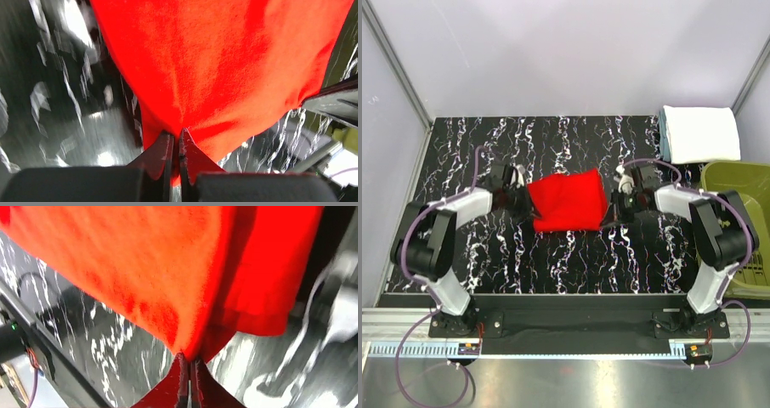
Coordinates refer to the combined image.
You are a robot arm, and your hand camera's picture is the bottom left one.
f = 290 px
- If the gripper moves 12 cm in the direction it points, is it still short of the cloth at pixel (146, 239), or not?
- no
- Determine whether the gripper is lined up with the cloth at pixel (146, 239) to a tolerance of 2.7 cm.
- no
